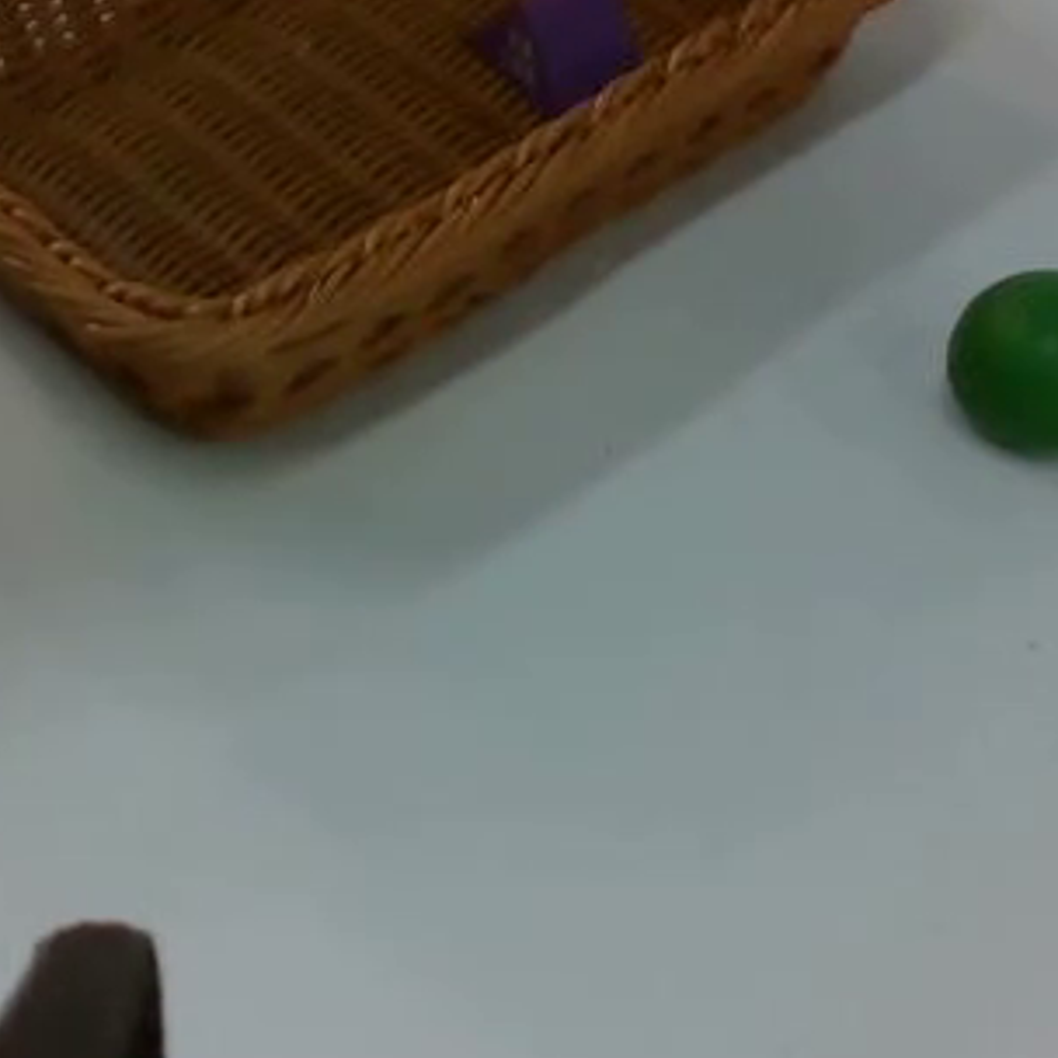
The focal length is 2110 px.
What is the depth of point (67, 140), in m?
0.61
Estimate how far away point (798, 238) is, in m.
0.59
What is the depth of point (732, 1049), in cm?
42.3
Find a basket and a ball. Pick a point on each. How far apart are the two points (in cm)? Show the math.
Basket: pixel (172, 85), depth ≈ 63.2 cm
Ball: pixel (1045, 353), depth ≈ 50.4 cm
Difference in the image plane ≈ 22.9 cm
Depth difference = 63.2 − 50.4 = 12.8 cm
Distance = √(difference in the image plane² + depth difference²) = √(22.9² + 12.8²) = 26.2 cm
